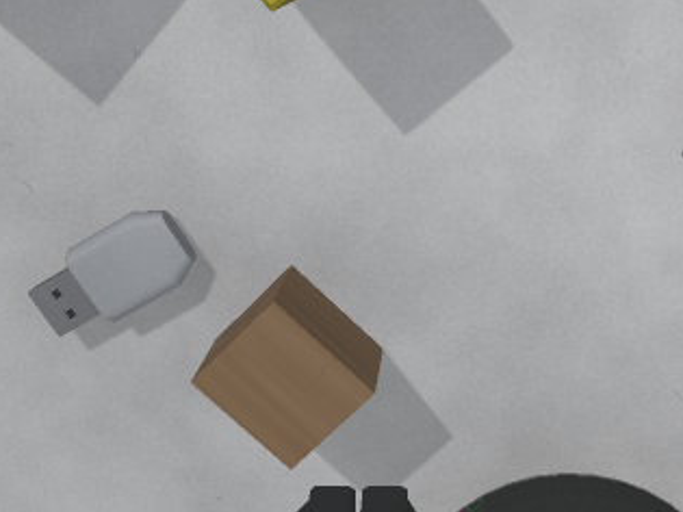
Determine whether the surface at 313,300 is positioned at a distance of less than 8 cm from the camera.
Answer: No.
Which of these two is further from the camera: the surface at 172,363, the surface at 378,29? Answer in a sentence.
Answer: Given the surface at 172,363 and the surface at 378,29, the farther one from the lens is the surface at 172,363.
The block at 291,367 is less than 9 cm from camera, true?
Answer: No.
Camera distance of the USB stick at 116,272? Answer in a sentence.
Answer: The USB stick at 116,272 appears at a camera distance of 21.0 cm.
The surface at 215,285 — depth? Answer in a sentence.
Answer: The camera is separated from the surface at 215,285 by 21.6 cm.
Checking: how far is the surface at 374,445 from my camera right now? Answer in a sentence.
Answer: Seen from the camera, the surface at 374,445 lies at a depth of 22.5 cm.
